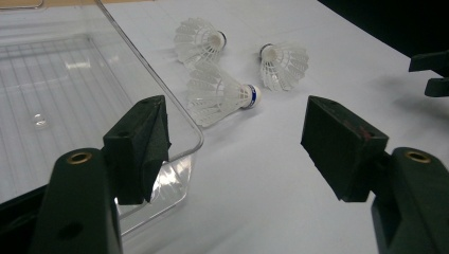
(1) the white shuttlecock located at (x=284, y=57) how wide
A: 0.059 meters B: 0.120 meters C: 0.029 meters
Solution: A: 0.059 meters
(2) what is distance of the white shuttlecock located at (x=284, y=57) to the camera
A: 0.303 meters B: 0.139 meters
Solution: A: 0.303 meters
